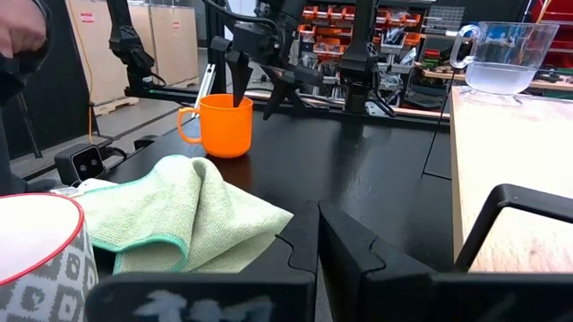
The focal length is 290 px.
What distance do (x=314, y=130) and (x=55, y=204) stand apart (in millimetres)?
514

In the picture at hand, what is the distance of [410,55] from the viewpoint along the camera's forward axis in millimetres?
2036

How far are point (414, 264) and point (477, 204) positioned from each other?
0.105 m

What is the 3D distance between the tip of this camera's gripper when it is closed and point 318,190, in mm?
316

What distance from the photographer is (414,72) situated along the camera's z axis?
7.291 ft

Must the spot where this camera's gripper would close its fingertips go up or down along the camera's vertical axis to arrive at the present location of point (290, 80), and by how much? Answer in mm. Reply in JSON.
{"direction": "up", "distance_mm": 140}

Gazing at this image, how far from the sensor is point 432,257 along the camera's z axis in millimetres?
316

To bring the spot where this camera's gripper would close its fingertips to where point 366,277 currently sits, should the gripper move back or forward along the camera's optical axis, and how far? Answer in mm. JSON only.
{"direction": "back", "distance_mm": 52}

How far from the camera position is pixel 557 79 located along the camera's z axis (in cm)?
195.7

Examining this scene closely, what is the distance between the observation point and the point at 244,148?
1.641 ft

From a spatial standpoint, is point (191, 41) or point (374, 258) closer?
point (374, 258)

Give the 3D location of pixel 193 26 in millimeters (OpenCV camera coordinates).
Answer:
(-1183, -1724, 3633)

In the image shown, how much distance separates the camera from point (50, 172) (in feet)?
6.646

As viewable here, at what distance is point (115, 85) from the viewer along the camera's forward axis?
293.6 centimetres

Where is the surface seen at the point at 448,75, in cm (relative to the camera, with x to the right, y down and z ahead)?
(115.6, -63.1, 207.5)

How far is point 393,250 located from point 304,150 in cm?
47.8

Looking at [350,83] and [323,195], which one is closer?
[323,195]

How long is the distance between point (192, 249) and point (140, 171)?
23.6 centimetres

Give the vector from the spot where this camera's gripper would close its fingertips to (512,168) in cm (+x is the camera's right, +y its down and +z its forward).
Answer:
(13.1, -1.5, 7.2)

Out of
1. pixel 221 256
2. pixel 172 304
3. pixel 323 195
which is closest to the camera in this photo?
pixel 172 304

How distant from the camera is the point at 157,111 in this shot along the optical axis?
332.8 cm

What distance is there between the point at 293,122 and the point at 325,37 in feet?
5.930

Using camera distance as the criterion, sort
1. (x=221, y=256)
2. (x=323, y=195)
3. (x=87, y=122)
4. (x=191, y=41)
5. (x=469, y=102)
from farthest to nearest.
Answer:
1. (x=191, y=41)
2. (x=87, y=122)
3. (x=323, y=195)
4. (x=469, y=102)
5. (x=221, y=256)

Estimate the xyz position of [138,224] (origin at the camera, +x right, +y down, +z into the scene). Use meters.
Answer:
(-0.146, 0.060, 0.282)

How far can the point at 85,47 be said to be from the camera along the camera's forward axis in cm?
253.8

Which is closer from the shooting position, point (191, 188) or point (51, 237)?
point (51, 237)

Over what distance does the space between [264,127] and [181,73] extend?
3.461 meters
